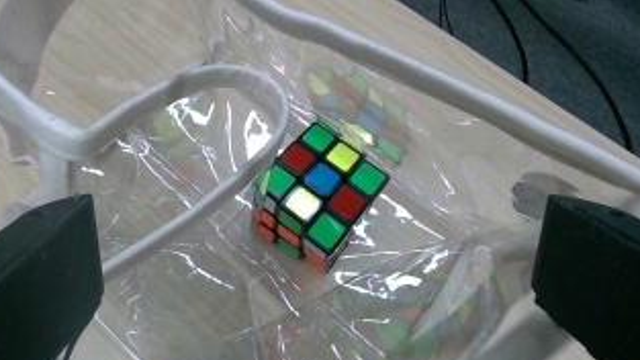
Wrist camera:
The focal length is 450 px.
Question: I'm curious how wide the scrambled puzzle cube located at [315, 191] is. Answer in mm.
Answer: 53 millimeters

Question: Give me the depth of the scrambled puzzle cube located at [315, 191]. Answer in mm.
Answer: 237 millimeters

